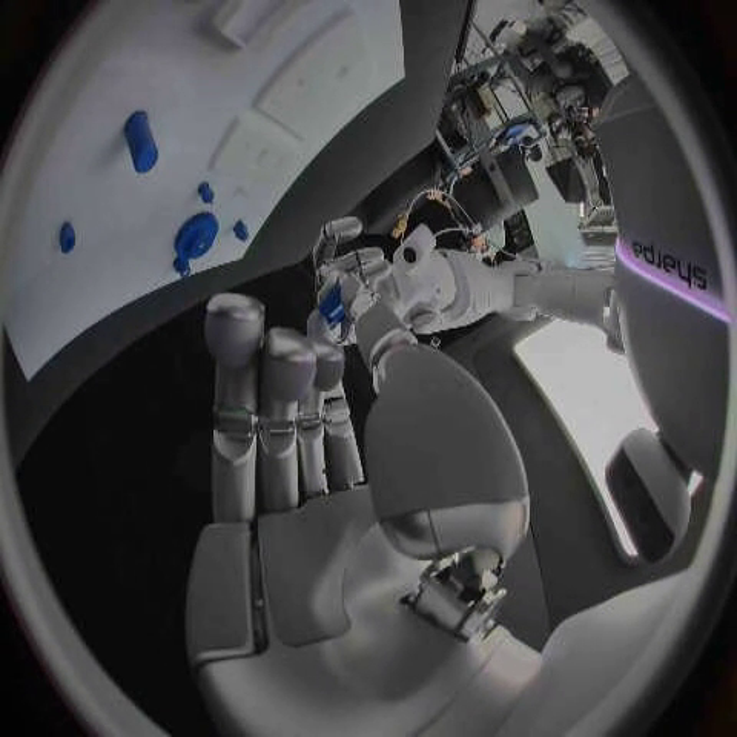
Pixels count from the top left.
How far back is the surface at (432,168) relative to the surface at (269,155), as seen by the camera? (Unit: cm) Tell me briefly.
91.8cm farther.
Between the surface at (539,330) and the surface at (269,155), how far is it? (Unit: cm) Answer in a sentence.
They're about 278.0cm apart.
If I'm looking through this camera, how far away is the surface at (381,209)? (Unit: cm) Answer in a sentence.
The surface at (381,209) sits about 131.8cm away.
